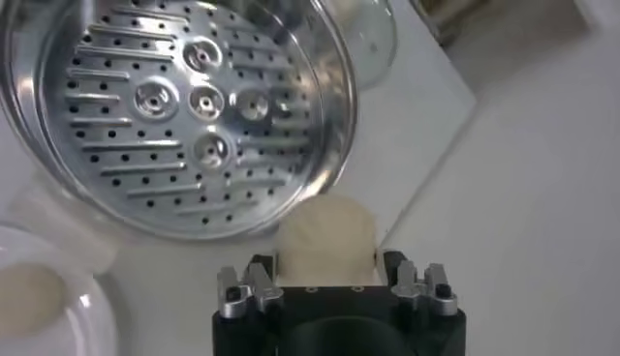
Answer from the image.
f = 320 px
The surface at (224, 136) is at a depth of 34.3 cm.
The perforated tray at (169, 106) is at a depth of 32.2 cm.
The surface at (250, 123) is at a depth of 35.7 cm.
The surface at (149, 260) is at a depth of 42.7 cm.
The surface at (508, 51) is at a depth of 89.5 cm.
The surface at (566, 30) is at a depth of 76.0 cm.
